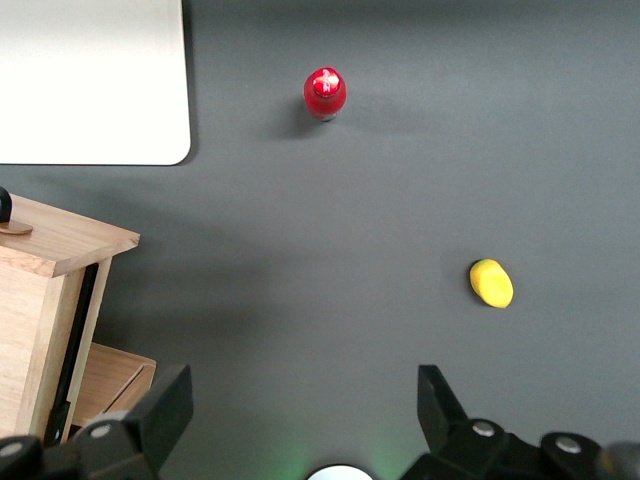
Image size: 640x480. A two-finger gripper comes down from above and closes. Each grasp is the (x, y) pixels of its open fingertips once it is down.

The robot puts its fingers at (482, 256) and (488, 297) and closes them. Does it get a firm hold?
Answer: No

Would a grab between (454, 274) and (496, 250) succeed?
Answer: No

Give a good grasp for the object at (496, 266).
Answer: [[475, 301], [502, 259]]

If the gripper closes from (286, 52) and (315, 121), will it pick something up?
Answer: No

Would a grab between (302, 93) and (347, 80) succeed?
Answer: Yes

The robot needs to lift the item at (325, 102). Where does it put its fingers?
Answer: [[298, 78], [349, 100]]

